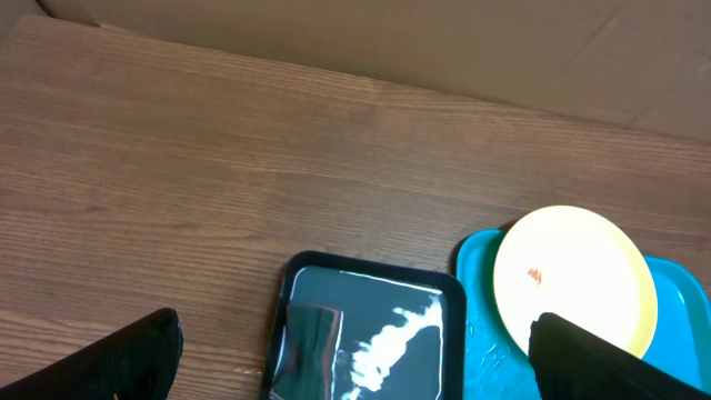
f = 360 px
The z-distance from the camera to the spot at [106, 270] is 38 cm.
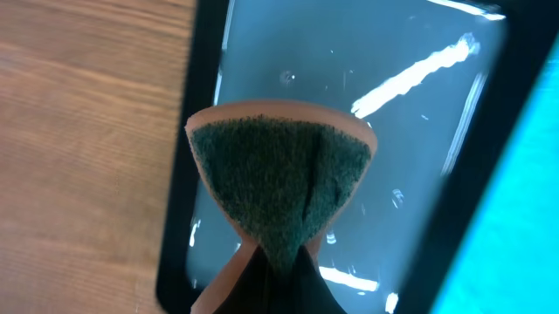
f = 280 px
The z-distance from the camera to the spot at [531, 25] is 15 cm.
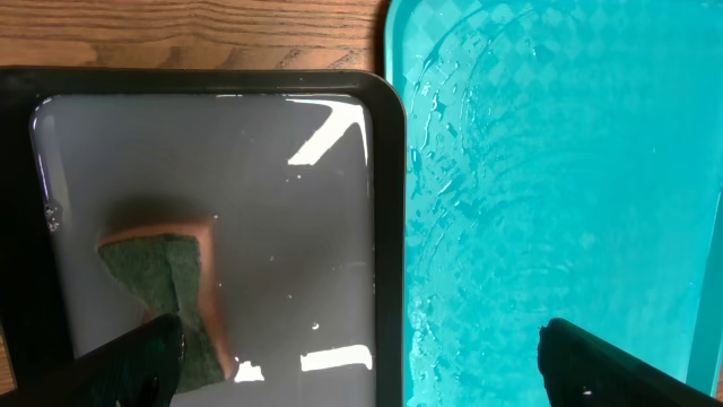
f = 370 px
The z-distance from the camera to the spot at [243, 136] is 20 cm.
